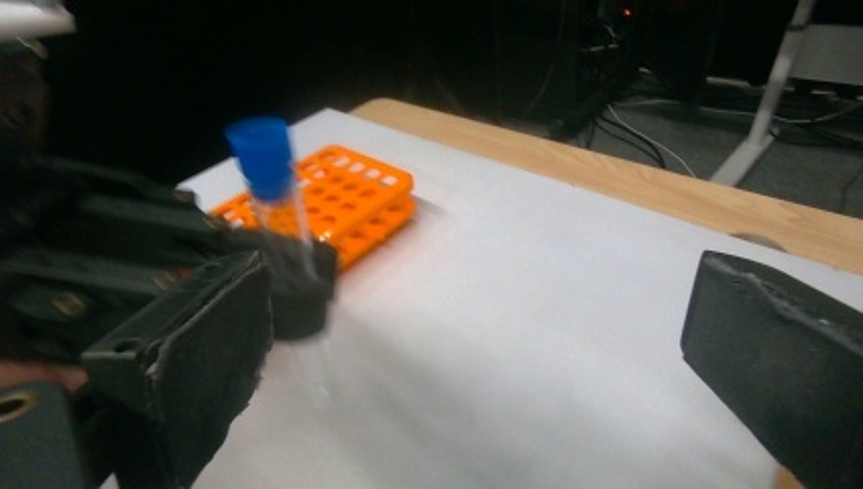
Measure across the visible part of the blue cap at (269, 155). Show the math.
Physical span ≈ 1.4 cm
Edge pixels: (240, 168), (290, 146)
Span in pixels = √((290 − 240)² + (168 − 146)²) = 55 px
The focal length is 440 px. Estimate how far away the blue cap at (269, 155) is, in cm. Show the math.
Depth = focal length × physical span ÷ span in pixels = 440 × 1.4 ÷ 55 = 11.2 cm
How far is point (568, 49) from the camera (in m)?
1.46
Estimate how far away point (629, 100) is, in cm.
188.6
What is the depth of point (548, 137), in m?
1.69
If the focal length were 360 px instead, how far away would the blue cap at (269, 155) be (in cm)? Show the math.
Depth = focal length × physical span ÷ span in pixels = 360 × 1.4 ÷ 55 = 9.2 cm
